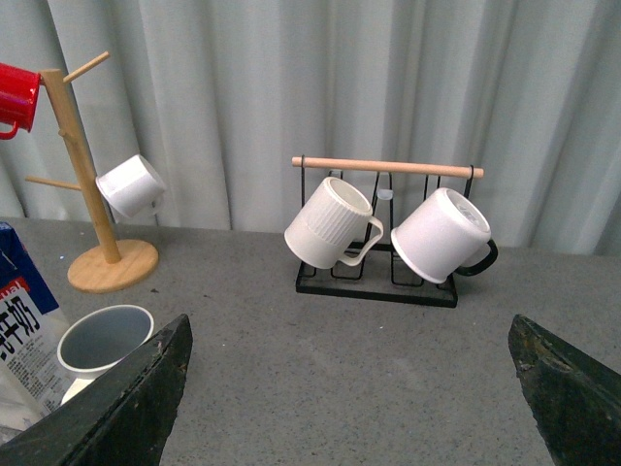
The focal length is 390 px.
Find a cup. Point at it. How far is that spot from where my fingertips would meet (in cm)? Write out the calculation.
Where the fingertips would meet: pixel (341, 324), depth ~ 10.0 cm
Cup: pixel (337, 213), depth ~ 46.6 cm
Forward = object depth - fingertip depth = 46.6 - 10.0 = 36.6 cm
Right of the fingertips ~ 2.3 cm
Down from the fingertips ~ -5.2 cm
Straight-line distance = sqrt(forward**2 + right**2 + down**2) = sqrt(36.6**2 + 2.3**2 + (-5.2)**2) = 37.0 cm
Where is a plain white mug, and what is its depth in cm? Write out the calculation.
Pixel: (132, 186)
Edges: (111, 204), (159, 176)
Apparent size = sqrt((159 - 111)**2 + (204 - 176)**2) = 56 px
Physical size ~ 7.6 cm
Depth = focal length * physical size / apparent size = 390 * 7.6 / 56 = 52.9 cm
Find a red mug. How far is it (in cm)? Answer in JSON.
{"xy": [20, 83], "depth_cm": 42.6}
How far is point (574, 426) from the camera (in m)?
0.077
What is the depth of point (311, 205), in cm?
48.9
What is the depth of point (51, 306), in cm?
34.5
